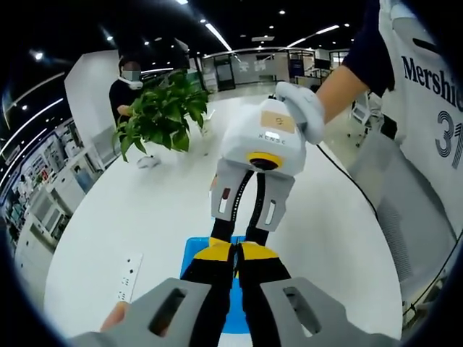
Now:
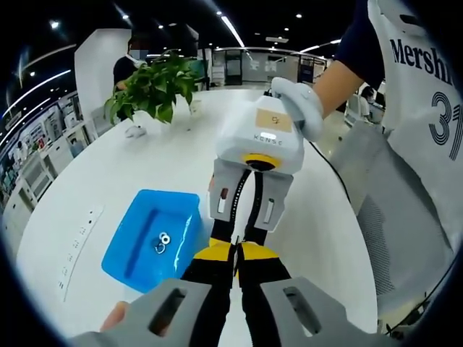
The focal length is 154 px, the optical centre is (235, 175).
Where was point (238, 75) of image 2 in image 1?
[230, 79]
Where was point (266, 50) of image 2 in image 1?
[253, 51]
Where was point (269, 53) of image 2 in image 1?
[257, 52]
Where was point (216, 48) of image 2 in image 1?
[204, 56]
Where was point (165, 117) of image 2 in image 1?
[181, 146]
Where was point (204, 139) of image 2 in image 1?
hidden
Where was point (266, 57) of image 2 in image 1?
[254, 57]
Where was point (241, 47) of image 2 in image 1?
[229, 51]
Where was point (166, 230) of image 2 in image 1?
hidden
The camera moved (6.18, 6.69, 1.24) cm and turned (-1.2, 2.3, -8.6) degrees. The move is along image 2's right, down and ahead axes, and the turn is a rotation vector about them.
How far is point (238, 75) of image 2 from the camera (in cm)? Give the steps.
Same point in image 1: (230, 79)
Lens distortion: too large to triangulate
Depth by eye ≈ 553.8 cm
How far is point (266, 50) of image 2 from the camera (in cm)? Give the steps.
Same point in image 1: (253, 51)
Lens distortion: too large to triangulate
Depth by eye ≈ 465.7 cm
